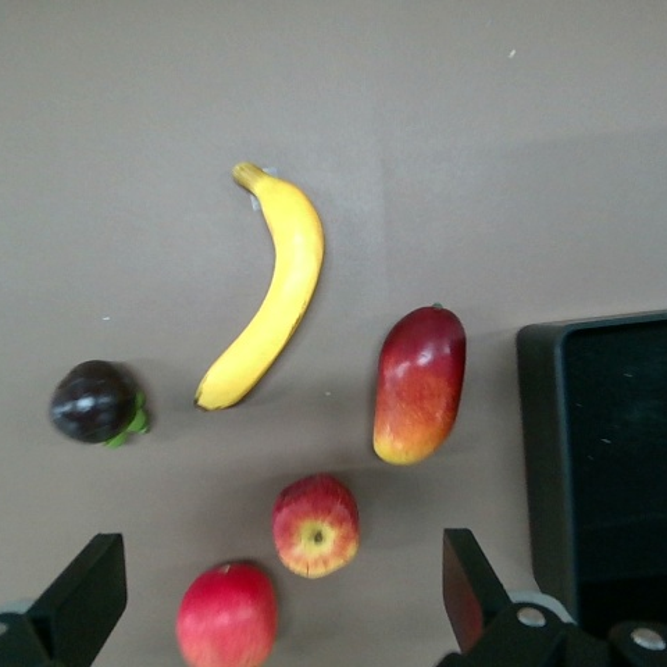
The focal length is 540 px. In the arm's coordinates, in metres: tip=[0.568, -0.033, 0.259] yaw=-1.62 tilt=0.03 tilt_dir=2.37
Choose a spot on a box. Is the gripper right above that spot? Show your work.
Box: at (541, 457)
Where the gripper would land: (314, 380)
Error right in the picture ≈ 0.168 m
Error up in the picture ≈ -0.053 m
Picture right, in the arm's axes = (cos(yaw), sin(yaw)) = (cos(-1.62), sin(-1.62)) = (-0.049, -0.999)
Picture up, in the arm's axes = (-sin(yaw), cos(yaw)) = (0.999, -0.049)
Move = error right · picture right + error up · picture up = 0.168 · (-0.049, -0.999) + (-0.053) · (0.999, -0.049) = (-0.061, -0.165) m
Goal = tip + move = (0.568, -0.033) + (-0.061, -0.165) = (0.507, -0.198) m
Length of the move = √((-0.061)² + (-0.165)²) = 0.176 m
Lined up (within 0.02 m)? 0.176 ≥ 0.02, so no
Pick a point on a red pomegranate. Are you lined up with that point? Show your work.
Red pomegranate: at (227, 616)
Where the gripper would land: (314, 380)
Error right in the picture ≈ -0.066 m
Error up in the picture ≈ -0.164 m
Picture right, in the arm's axes = (cos(yaw), sin(yaw)) = (cos(-1.62), sin(-1.62)) = (-0.049, -0.999)
Picture up, in the arm's axes = (-sin(yaw), cos(yaw)) = (0.999, -0.049)
Move = error right · picture right + error up · picture up = -0.066 · (-0.049, -0.999) + (-0.164) · (0.999, -0.049) = (-0.161, 0.074) m
Goal = tip + move = (0.568, -0.033) + (-0.161, 0.074) = (0.407, 0.041) m
Length of the move = √((-0.161)² + 0.074²) = 0.177 m
Lined up (within 0.02 m)? 0.177 ≥ 0.02, so no
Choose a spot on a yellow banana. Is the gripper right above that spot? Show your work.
Yellow banana: at (295, 282)
Where the gripper would land: (314, 380)
Error right in the picture ≈ -0.011 m
Error up in the picture ≈ 0.079 m
Picture right, in the arm's axes = (cos(yaw), sin(yaw)) = (cos(-1.62), sin(-1.62)) = (-0.049, -0.999)
Picture up, in the arm's axes = (-sin(yaw), cos(yaw)) = (0.999, -0.049)
Move = error right · picture right + error up · picture up = -0.011 · (-0.049, -0.999) + 0.079 · (0.999, -0.049) = (0.079, 0.007) m
Goal = tip + move = (0.568, -0.033) + (0.079, 0.007) = (0.647, -0.026) m
Length of the move = √(0.079² + 0.007²) = 0.079 m
Lined up (within 0.02 m)? 0.079 ≥ 0.02, so no
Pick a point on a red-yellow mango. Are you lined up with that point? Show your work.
Red-yellow mango: at (420, 384)
Where the gripper would land: (314, 380)
Error right in the picture ≈ 0.077 m
Error up in the picture ≈ 0.006 m
Picture right, in the arm's axes = (cos(yaw), sin(yaw)) = (cos(-1.62), sin(-1.62)) = (-0.049, -0.999)
Picture up, in the arm's axes = (-sin(yaw), cos(yaw)) = (0.999, -0.049)
Move = error right · picture right + error up · picture up = 0.077 · (-0.049, -0.999) + 0.006 · (0.999, -0.049) = (0.002, -0.077) m
Goal = tip + move = (0.568, -0.033) + (0.002, -0.077) = (0.570, -0.110) m
Length of the move = √(0.002² + (-0.077)²) = 0.077 m
Lined up (within 0.02 m)? 0.077 ≥ 0.02, so no
